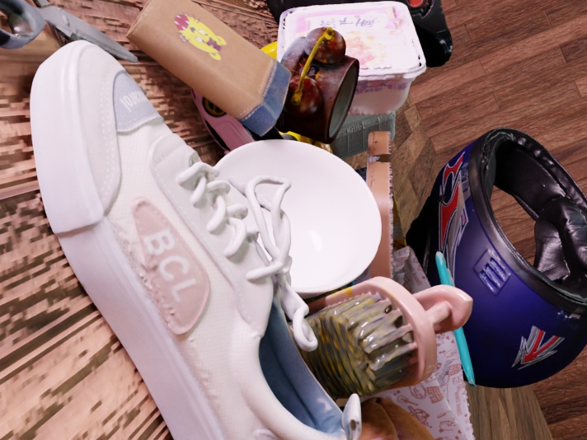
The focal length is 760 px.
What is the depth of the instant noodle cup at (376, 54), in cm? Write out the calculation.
Edges: (277, 58), (425, 58)
True span across the line of sight ~ 14.7 cm
Span in pixels = 425 - 277 = 148 px
Depth = focal length * true span / span in pixels = 760 * 14.7 / 148 = 75.5 cm
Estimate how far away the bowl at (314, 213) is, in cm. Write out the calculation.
Edges: (251, 142), (344, 286)
True span across the line of sight ~ 11.5 cm
Span in pixels = sqrt((344 - 251)**2 + (286 - 142)**2) = 171 px
Depth = focal length * true span / span in pixels = 760 * 11.5 / 171 = 51.1 cm
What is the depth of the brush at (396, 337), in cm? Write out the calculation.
Edges: (300, 352), (471, 313)
True span across the line of sight ~ 10.0 cm
Span in pixels = sqrt((471 - 300)**2 + (352 - 313)**2) = 175 px
Depth = focal length * true span / span in pixels = 760 * 10.0 / 175 = 43.4 cm
